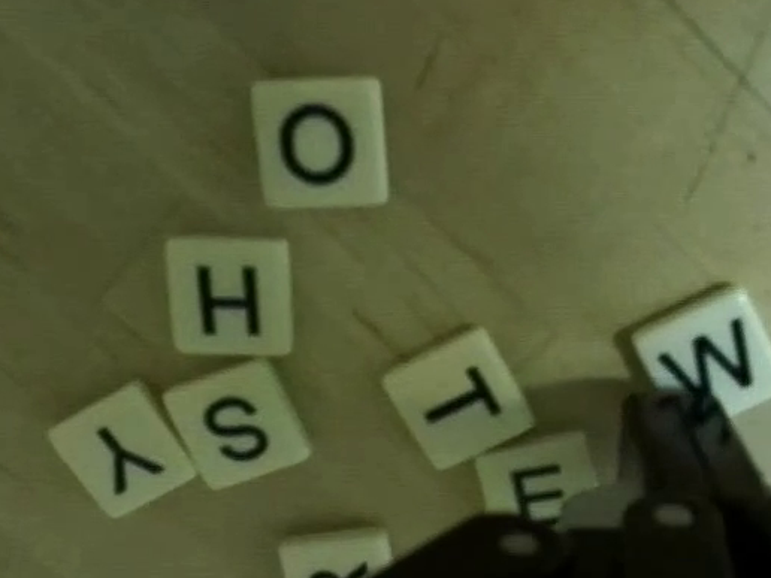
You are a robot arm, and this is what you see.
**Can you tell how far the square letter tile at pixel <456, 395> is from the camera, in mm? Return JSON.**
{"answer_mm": 176}

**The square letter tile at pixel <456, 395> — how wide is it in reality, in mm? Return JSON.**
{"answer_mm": 19}

